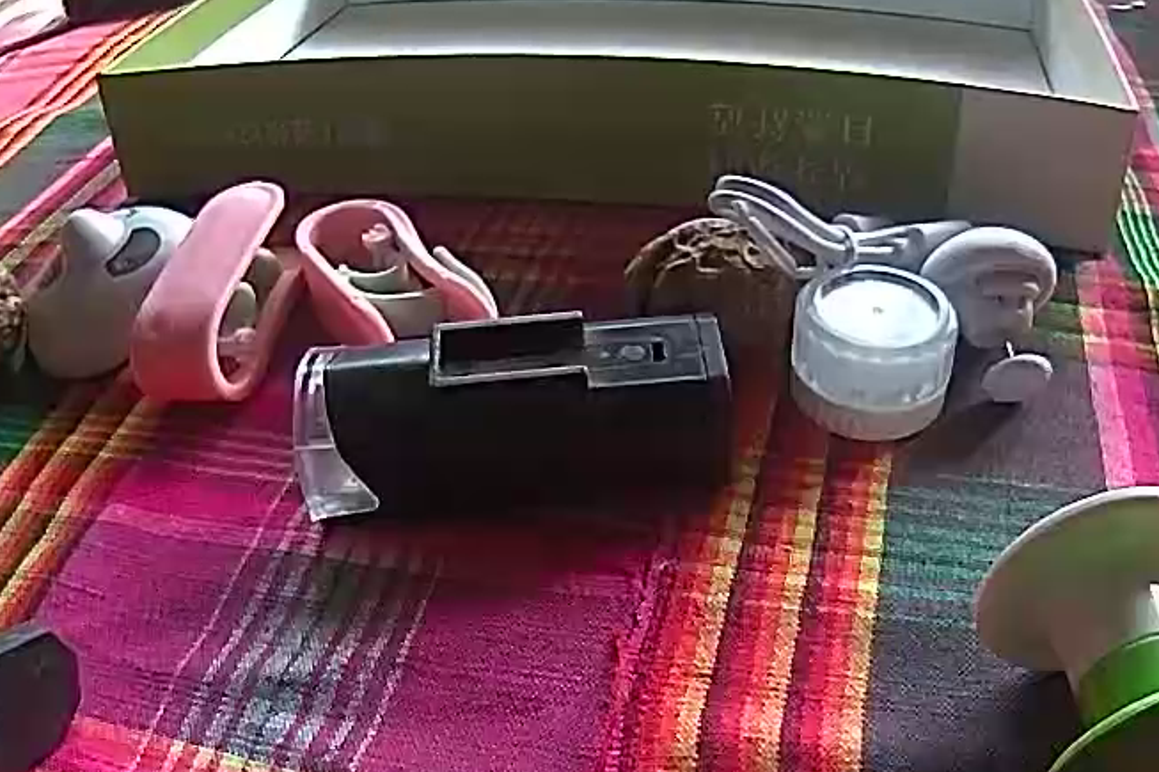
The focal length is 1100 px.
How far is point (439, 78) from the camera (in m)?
0.21
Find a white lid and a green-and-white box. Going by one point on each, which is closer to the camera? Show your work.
White lid: pixel (872, 339), depth: about 17.1 cm
Green-and-white box: pixel (980, 27), depth: about 31.8 cm
Depths: 17.1 < 31.8
Answer: white lid
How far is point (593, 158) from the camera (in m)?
0.23
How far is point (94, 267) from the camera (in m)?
0.19
